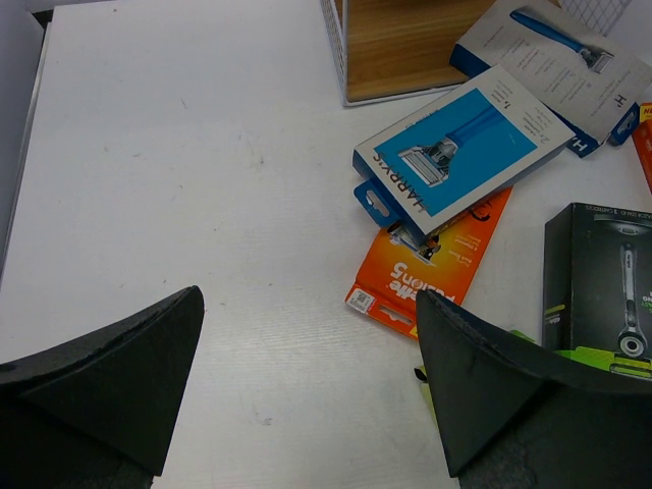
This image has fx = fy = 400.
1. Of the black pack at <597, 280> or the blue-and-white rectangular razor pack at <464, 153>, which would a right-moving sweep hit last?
The black pack
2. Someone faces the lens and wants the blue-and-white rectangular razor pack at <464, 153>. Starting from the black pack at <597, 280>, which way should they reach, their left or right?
Right
